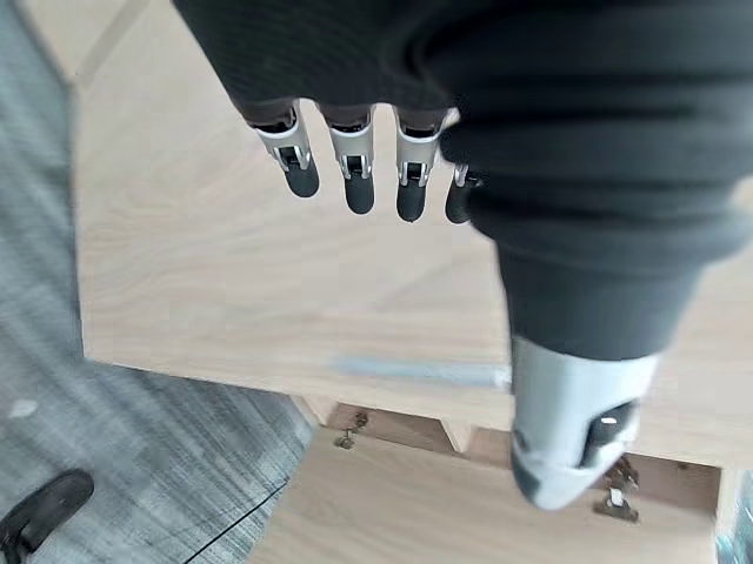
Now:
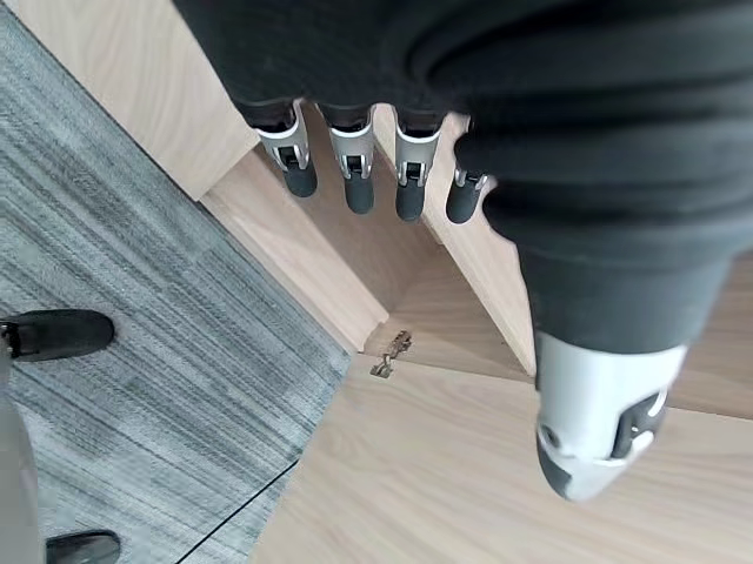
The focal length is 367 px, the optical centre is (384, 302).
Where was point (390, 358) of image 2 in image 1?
[351, 432]
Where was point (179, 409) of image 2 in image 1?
[177, 475]
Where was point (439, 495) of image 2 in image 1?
[392, 540]
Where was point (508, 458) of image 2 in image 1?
[440, 510]
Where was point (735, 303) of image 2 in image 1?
hidden
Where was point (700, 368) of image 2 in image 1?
hidden
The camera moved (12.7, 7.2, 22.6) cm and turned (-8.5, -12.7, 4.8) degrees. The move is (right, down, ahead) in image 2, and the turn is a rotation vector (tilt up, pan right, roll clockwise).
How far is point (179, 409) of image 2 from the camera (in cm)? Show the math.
Same point in image 1: (177, 475)
Lens distortion: small
With the camera's turn undone = (177, 475) rotated by (8.5, 12.7, -4.8) degrees = (292, 412)
Disparity in x = 292 - 179 = 113 px
Pixels from centre = 292 - 384 = -92 px
Depth = (focal length × move right - pixels from centre × move ahead) / disparity = (367 × 12.7 - (-92) × 22.6) / 113 = (4660.9 - (-2079.2)) / 113 = 6740.1 / 113 = 59.6 cm
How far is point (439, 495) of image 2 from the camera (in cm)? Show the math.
Same point in image 1: (392, 540)
Lens distortion: small
With the camera's turn undone = (392, 540) rotated by (8.5, 12.7, -4.8) degrees = (488, 471)
Disparity in x = 488 - 439 = 49 px
Pixels from centre = 488 - 384 = 104 px
Depth = (focal length × move right - pixels from centre × move ahead) / disparity = (367 × 12.7 - 104 × 22.6) / 49 = (4660.9 - 2350.4) / 49 = 2310.5 / 49 = 47.2 cm
